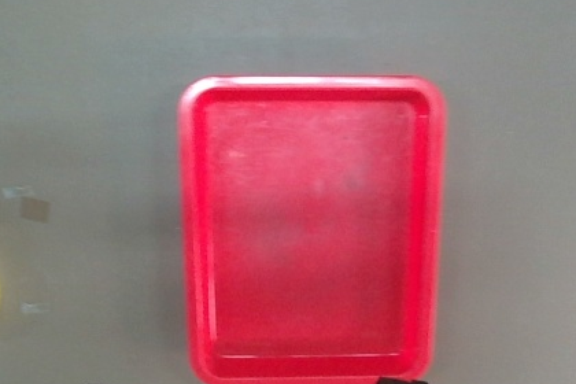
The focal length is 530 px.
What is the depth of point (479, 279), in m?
0.597
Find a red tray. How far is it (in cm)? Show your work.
Pixel: (314, 174)
Edge pixels: (185, 232), (438, 232)
Span in the image = 438 - 185 = 253 px
Actual span ≈ 26.4 cm
Distance from the camera = focal length × actual span / span in the image = 530 × 26.4 / 253 = 55.3 cm
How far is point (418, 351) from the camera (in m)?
0.589
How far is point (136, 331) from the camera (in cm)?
60.4
